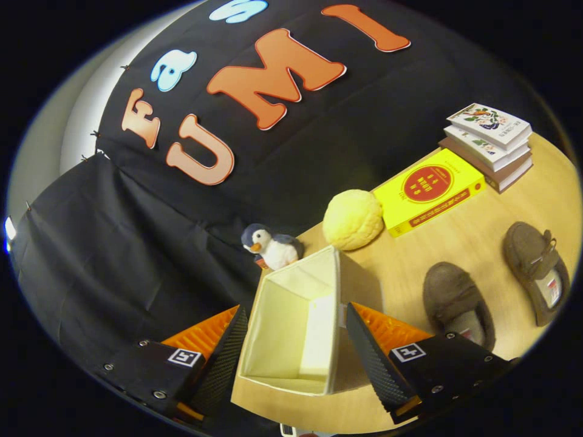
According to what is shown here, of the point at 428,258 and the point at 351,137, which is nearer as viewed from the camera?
the point at 428,258

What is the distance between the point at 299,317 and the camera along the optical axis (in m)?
0.38

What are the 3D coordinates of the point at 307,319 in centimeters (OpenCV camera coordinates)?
(3.6, 26.2, 39.7)

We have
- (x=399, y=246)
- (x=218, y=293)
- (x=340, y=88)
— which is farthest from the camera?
(x=218, y=293)

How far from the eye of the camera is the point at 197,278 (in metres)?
0.90

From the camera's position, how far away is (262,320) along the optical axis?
1.032 feet

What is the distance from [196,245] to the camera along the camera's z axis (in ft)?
3.04

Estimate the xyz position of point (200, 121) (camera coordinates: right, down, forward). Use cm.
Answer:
(-32.4, -40.2, 57.8)

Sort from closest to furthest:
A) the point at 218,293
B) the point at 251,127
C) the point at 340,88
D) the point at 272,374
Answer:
the point at 272,374, the point at 340,88, the point at 251,127, the point at 218,293

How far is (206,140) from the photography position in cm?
63.7

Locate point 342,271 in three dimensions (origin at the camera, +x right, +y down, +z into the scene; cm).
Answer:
(7.2, 8.4, 26.4)

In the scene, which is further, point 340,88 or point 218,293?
point 218,293

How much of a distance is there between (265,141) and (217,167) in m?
0.23

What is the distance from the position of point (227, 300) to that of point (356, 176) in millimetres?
893

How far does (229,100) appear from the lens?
1.678 feet

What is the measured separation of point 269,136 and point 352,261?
509 millimetres

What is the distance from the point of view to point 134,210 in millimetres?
836

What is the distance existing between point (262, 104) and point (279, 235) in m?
0.47

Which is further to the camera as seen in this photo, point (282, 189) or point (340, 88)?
point (282, 189)

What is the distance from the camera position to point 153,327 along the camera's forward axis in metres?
0.60

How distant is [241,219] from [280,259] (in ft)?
1.34

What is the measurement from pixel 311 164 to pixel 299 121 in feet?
0.56

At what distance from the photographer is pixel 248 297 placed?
0.94 metres
